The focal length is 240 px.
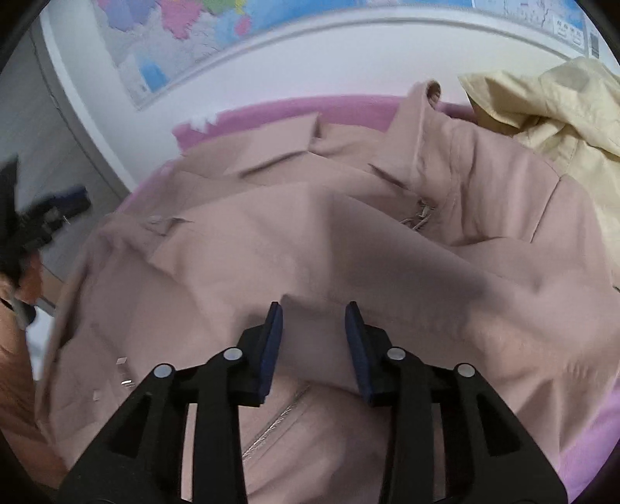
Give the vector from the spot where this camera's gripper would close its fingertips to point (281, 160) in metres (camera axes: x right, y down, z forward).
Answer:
(-0.027, -0.118, 0.067)

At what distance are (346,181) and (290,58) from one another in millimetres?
203

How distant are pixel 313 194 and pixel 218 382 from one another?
10.8cm

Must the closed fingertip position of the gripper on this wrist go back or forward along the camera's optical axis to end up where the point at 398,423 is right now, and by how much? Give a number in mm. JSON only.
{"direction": "back", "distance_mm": 83}

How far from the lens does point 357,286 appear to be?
12.2cm

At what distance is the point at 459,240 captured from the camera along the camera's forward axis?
0.432 feet

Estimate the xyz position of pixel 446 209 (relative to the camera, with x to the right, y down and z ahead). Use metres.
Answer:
(0.091, -0.030, 0.140)

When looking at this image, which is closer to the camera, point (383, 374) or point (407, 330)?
point (383, 374)

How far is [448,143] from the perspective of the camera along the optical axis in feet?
0.445

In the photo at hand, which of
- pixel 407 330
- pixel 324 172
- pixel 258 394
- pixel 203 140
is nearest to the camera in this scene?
pixel 258 394

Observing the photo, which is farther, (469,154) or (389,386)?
(469,154)

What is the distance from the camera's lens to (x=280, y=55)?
22.0 cm

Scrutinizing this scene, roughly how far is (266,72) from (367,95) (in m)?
0.143

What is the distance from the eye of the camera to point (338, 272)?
0.126m

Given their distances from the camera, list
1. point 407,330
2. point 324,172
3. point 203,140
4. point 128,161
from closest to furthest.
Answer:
1. point 407,330
2. point 324,172
3. point 203,140
4. point 128,161

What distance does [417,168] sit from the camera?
0.469ft

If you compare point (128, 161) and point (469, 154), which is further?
point (128, 161)

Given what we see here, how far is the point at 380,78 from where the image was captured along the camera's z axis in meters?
0.199

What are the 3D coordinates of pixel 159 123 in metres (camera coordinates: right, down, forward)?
(-0.391, -0.339, 0.455)

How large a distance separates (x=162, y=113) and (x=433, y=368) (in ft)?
2.139

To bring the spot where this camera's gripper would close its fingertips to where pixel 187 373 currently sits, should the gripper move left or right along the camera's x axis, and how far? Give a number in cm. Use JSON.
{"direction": "left", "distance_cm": 4.4}

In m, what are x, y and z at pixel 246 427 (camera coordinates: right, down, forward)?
(-0.040, 0.108, 0.117)

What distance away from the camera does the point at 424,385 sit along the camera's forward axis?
58 millimetres

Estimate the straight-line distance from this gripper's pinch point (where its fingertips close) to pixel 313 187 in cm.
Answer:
7.6

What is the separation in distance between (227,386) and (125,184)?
1.325 metres

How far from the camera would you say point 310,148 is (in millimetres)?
196

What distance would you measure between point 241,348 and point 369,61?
0.908ft
